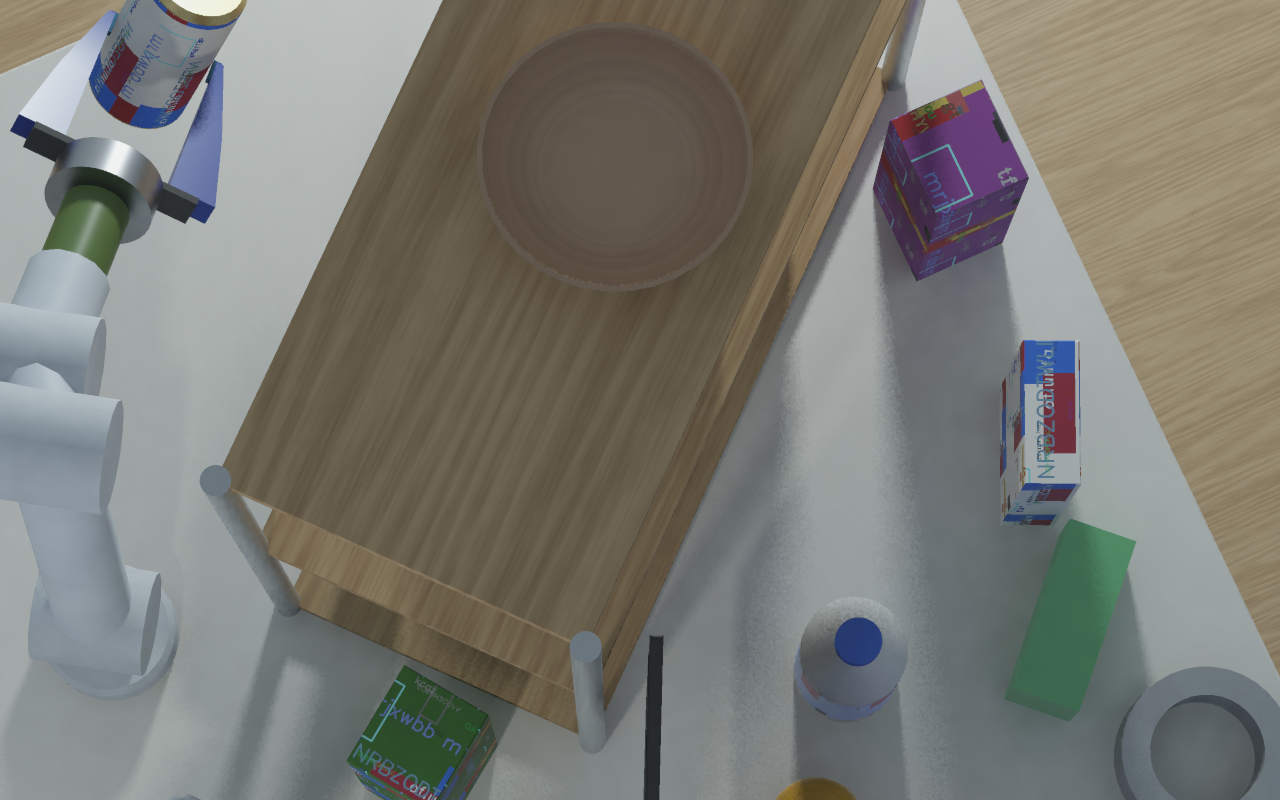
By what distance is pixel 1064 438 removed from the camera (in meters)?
2.810

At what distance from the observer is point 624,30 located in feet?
8.024

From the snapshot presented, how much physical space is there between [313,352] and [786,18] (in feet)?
1.069

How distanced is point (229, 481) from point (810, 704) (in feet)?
2.062

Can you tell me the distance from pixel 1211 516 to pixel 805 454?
1015 millimetres

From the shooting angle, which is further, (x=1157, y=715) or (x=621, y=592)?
(x=1157, y=715)

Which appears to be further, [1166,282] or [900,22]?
[1166,282]

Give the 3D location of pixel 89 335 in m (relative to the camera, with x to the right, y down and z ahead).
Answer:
(-0.322, -0.038, 2.579)

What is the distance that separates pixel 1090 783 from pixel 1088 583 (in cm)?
14.4

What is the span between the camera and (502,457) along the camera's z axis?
2440mm

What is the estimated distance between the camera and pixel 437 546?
243.1 centimetres

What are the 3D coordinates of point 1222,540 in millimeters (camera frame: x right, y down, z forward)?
(518, 125, 3919)

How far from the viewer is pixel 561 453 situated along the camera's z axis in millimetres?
2440

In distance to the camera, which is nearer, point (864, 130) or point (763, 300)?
point (763, 300)

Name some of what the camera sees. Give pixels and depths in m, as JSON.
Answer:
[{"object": "box", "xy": [423, 743], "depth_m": 2.748}]

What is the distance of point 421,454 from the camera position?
2.440m

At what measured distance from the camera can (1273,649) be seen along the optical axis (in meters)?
3.903

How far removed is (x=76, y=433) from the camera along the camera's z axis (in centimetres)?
253.1
